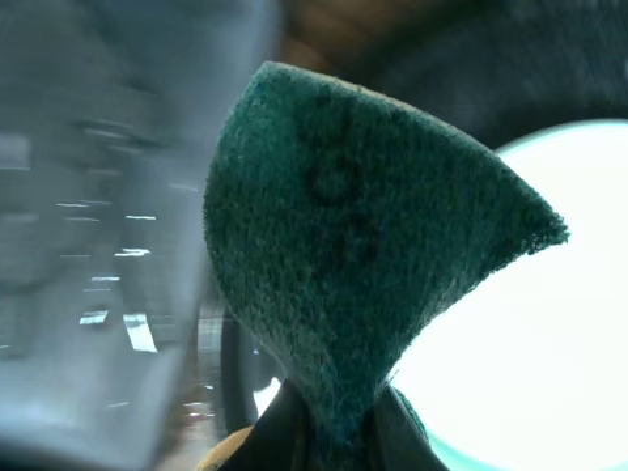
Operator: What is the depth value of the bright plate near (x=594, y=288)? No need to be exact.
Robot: 8 in
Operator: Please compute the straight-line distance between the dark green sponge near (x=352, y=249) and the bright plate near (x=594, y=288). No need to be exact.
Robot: 7 in
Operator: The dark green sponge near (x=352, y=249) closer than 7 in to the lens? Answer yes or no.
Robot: Yes
